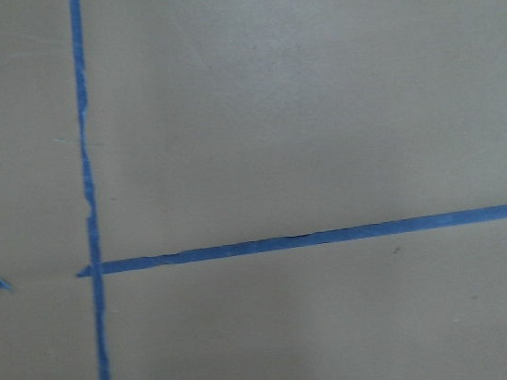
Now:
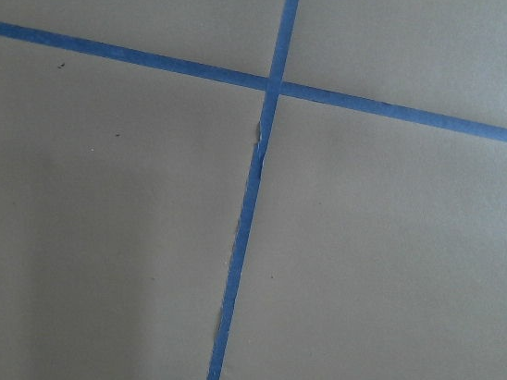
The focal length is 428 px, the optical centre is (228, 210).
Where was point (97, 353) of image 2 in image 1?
out of view
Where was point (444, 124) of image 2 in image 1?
out of view
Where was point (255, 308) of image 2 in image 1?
out of view
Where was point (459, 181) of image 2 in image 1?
out of view
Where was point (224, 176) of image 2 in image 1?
out of view
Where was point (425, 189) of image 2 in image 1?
out of view
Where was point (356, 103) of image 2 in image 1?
out of view
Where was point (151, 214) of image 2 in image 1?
[482, 369]
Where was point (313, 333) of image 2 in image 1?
out of view
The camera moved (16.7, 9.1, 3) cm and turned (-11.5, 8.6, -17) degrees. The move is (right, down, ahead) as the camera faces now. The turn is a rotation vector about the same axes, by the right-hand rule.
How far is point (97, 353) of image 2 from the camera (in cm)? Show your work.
In image 1: out of view, so can't triangulate
Depth by eye ≈ 34.3 cm
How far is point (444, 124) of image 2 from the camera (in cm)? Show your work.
In image 1: out of view, so can't triangulate
Depth by eye ≈ 33.5 cm
